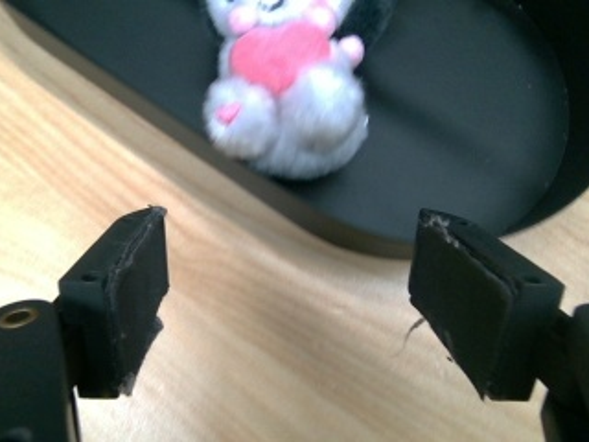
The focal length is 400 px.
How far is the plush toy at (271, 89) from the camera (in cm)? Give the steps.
True span ≈ 5.5 cm
Opposite edges: (208, 89), (361, 89)
Span in the image = 361 − 208 = 153 px
Depth = focal length × true span ÷ span in the image = 400 × 5.5 ÷ 153 = 14.4 cm
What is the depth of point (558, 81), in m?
0.177
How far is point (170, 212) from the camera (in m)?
0.164
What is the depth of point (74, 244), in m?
0.161
